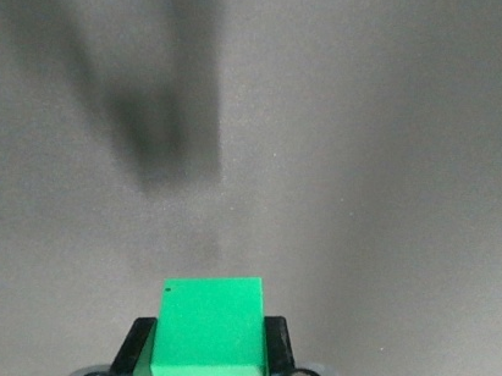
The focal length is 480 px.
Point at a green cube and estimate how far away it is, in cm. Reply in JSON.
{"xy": [208, 364], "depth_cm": 13.9}
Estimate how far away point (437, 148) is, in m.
0.223
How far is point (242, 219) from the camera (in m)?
0.232
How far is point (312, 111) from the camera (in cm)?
20.1
